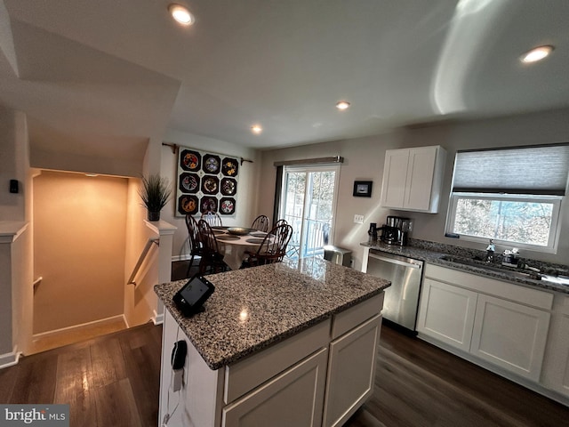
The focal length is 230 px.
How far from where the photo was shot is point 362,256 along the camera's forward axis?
3.54m

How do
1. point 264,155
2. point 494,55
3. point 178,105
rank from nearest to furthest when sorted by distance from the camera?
point 494,55 → point 178,105 → point 264,155

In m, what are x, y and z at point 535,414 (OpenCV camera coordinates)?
(1.83, 1.46, 1.70)

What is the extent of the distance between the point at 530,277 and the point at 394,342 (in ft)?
4.35

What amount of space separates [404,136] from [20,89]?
13.0ft

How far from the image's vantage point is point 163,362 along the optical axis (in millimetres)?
1232

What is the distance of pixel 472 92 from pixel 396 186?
3.93ft

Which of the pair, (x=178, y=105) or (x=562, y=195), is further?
(x=178, y=105)

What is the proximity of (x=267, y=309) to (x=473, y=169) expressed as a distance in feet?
9.35

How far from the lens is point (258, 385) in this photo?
0.87m

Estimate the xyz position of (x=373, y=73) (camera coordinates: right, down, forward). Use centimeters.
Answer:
(69, -108, 181)

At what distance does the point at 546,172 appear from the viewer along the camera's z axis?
7.25ft

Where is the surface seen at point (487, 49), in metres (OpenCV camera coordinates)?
(1.26, -1.02, 1.45)

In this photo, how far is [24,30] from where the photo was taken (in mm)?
1551

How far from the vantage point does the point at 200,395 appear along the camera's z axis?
0.87m

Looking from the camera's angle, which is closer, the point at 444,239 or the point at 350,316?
the point at 350,316

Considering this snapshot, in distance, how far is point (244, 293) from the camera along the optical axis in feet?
4.08

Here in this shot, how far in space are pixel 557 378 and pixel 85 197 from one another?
18.2ft

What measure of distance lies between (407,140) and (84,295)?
530cm

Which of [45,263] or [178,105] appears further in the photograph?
[45,263]

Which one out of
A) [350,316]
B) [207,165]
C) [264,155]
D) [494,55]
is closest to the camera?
[350,316]

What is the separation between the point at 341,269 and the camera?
1.76 metres

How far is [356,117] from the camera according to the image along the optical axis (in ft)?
9.28
